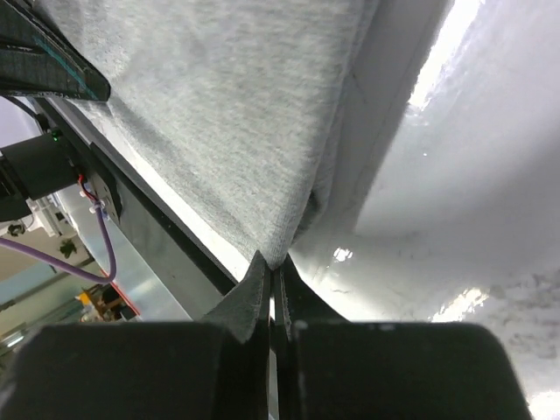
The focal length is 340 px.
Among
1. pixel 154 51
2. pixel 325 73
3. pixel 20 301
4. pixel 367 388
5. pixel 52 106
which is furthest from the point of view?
pixel 20 301

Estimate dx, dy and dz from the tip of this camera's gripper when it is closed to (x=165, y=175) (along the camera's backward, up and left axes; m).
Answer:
(-0.050, 0.041, 0.064)

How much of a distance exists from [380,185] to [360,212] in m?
0.01

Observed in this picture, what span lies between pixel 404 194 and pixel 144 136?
15.3 cm

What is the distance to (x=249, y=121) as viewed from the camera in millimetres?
126

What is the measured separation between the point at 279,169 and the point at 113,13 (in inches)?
4.56

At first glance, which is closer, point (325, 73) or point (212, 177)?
point (325, 73)

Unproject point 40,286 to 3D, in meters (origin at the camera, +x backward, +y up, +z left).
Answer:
(-5.016, -1.121, 3.521)

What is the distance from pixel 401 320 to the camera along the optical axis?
5.08 inches

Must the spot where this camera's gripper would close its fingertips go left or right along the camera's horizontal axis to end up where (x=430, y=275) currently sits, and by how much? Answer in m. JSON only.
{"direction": "right", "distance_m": 0.050}

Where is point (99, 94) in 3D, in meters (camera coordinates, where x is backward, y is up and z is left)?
(-0.200, 0.069, 0.106)

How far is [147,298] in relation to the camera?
1.773 ft

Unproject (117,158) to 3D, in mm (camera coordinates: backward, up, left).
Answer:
(-313, 48, 148)

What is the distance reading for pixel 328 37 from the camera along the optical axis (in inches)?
3.46

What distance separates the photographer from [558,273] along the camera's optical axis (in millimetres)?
80

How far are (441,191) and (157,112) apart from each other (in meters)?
0.14

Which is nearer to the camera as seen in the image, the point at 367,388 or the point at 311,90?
the point at 367,388

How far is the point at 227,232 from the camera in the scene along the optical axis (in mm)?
172

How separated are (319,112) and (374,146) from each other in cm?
1.9

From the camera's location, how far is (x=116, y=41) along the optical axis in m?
0.17

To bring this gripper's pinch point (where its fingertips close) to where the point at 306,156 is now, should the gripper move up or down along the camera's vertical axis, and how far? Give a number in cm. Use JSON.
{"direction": "up", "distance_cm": 3.8}

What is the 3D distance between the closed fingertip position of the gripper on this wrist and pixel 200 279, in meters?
0.15

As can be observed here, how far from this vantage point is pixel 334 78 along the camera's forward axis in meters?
0.09

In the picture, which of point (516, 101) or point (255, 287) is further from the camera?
point (255, 287)

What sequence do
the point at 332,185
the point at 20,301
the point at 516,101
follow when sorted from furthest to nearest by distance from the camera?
1. the point at 20,301
2. the point at 332,185
3. the point at 516,101

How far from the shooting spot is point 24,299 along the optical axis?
487.8 centimetres
